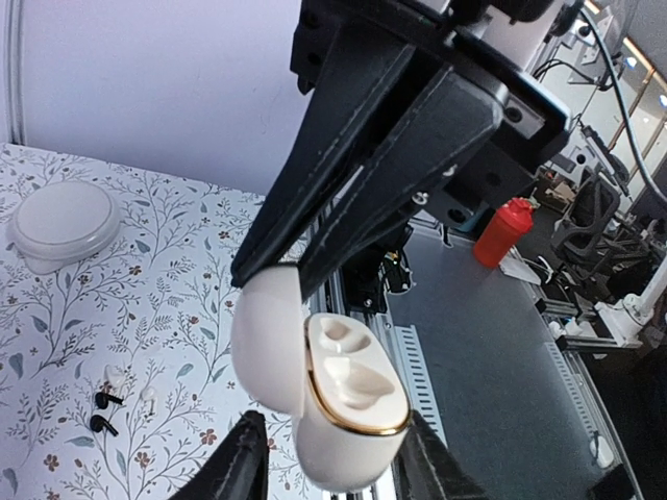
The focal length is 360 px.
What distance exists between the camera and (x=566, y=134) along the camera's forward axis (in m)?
0.10

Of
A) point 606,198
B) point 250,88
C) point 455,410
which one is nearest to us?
point 455,410

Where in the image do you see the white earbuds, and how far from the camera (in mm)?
[148,395], 317 mm

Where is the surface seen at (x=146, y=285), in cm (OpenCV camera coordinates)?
(-24.5, 5.4, 42.9)

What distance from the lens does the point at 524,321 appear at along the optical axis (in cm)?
66.4

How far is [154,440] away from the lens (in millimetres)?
289

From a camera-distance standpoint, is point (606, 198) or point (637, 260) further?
point (637, 260)

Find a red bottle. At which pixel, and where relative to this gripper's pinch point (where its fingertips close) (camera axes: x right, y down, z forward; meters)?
(503, 231), offset (0.383, -0.082, 0.629)

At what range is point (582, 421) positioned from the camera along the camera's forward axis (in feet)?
1.59

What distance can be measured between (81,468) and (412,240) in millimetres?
692

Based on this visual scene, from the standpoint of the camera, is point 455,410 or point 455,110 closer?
point 455,110

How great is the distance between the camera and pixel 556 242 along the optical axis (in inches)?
88.94

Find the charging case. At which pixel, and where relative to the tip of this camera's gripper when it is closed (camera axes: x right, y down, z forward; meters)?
[349, 418], offset (0.003, -0.017, -0.029)

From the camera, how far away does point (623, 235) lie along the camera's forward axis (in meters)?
2.31

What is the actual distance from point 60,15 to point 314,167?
74.5 cm

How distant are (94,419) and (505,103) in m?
0.40

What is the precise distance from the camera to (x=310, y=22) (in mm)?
102

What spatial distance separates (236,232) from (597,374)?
81.9 centimetres

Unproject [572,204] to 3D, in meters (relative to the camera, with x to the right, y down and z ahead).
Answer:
(1.821, -0.306, 2.239)

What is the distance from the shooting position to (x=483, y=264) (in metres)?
0.78

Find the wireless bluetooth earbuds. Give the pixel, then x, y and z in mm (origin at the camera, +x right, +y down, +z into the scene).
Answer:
[102, 423], at (-224, 175, 270)

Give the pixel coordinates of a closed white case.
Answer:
(63, 219)
